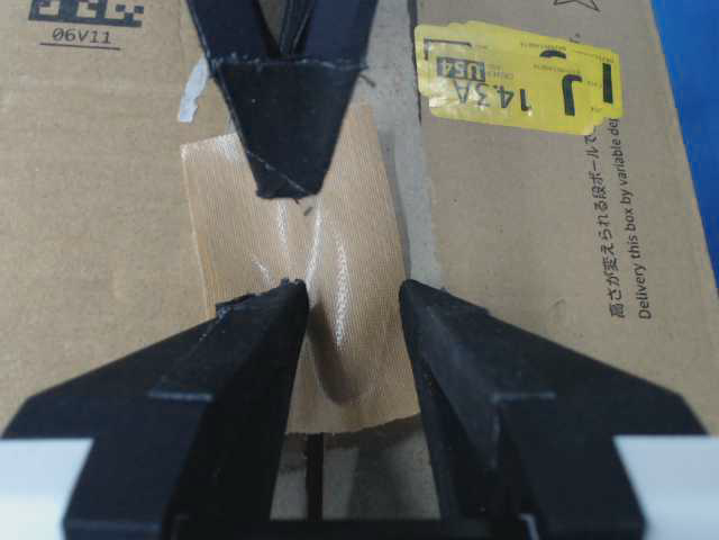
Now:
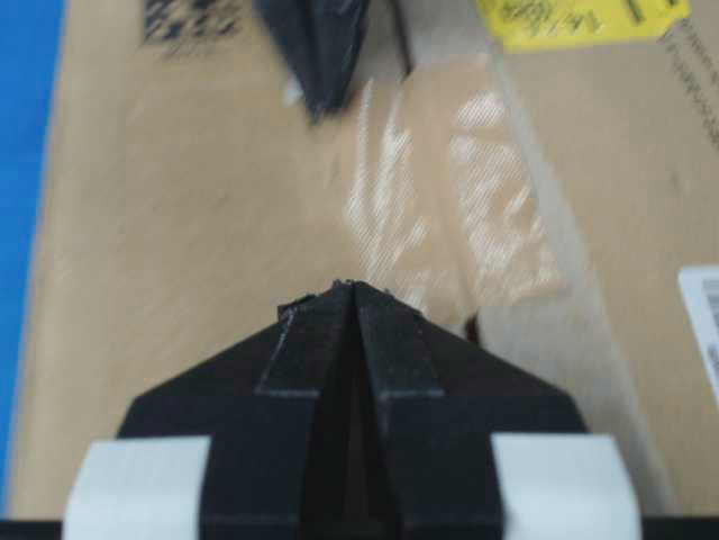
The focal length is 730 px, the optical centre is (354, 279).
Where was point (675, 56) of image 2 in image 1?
[594, 163]
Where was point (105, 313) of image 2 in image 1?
out of view
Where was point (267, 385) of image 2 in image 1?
on the gripper
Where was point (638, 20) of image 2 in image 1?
[569, 111]
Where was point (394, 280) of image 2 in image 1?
hidden
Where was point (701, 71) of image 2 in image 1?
[614, 188]
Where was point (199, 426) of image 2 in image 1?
on the gripper
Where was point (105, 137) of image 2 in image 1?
out of view
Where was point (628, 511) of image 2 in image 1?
on the gripper
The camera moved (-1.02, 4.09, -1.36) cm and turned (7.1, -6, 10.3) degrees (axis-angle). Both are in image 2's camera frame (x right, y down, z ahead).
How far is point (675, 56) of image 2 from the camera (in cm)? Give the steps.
Same point in image 1: (594, 163)
Lens distortion: small
With the camera's turn undone = (594, 163) rotated by (-7.1, 6, -10.3) degrees = (660, 202)
Parallax in y = 202 - 56 = 146 px
Pixels from centre = 202 - 279 = -77 px
Depth = (focal length * move down - pixels from centre * move ahead) / parallax = (730 * 4.09 - (-77) * (-1.36)) / 146 = (2985.7 - 104.72) / 146 = 2880.98 / 146 = 19.7 cm
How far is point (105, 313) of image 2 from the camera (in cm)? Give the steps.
Same point in image 1: out of view, so can't triangulate
Estimated depth ~ 17.8 cm
